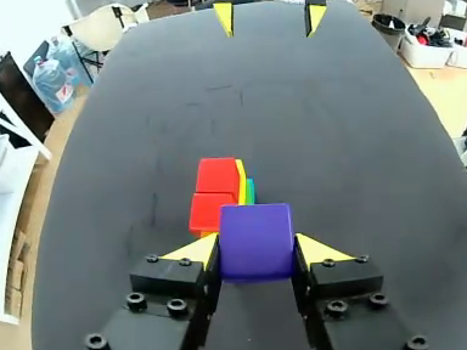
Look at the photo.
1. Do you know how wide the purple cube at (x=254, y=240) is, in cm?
~3.0 cm
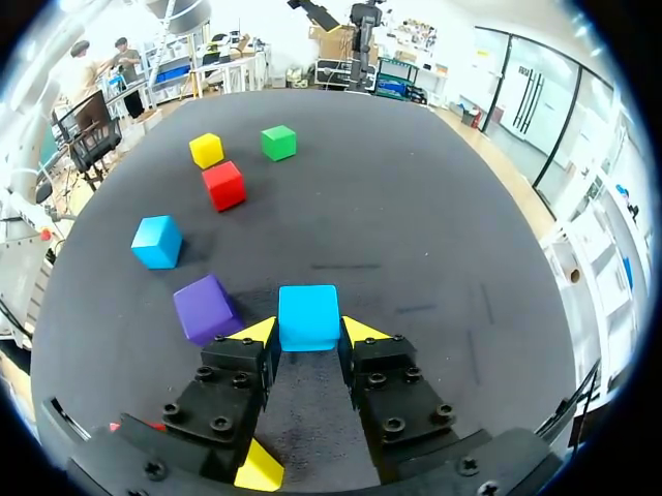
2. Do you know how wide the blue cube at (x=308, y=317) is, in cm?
~3.0 cm
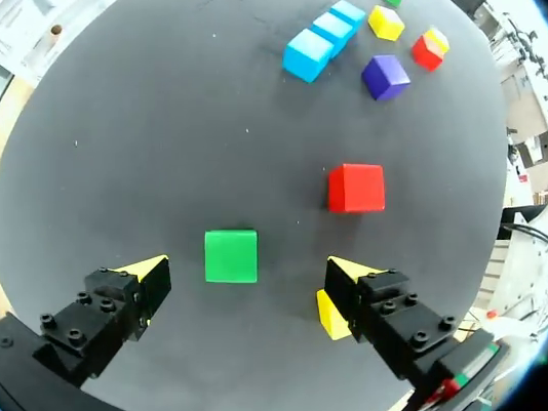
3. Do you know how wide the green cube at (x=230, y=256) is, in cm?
~3.1 cm
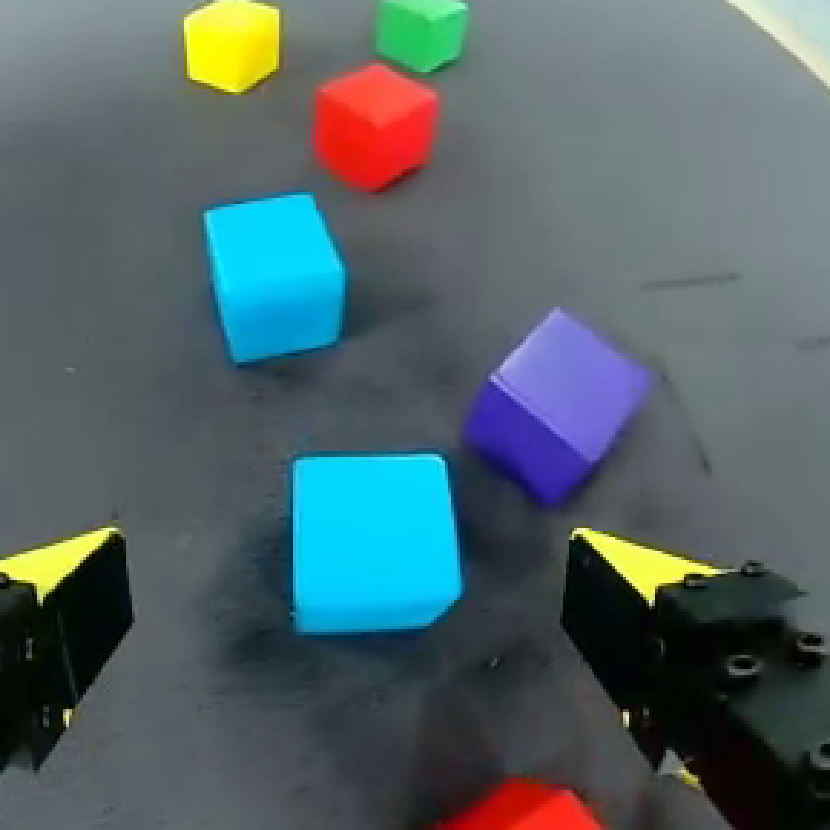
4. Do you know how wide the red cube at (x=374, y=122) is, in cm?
~4.2 cm
